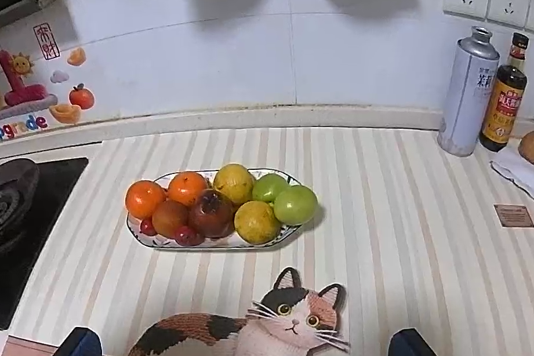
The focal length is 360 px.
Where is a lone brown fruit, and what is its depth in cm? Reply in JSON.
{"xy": [533, 147], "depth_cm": 52.5}
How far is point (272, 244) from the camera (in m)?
0.495
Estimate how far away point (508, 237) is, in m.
0.457
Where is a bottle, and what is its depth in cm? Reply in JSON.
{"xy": [504, 94], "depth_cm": 48.7}
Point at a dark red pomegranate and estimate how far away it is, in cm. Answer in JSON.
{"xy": [211, 213], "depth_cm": 47.6}
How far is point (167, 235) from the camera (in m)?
0.502
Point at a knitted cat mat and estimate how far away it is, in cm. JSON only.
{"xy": [239, 347], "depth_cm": 41.9}
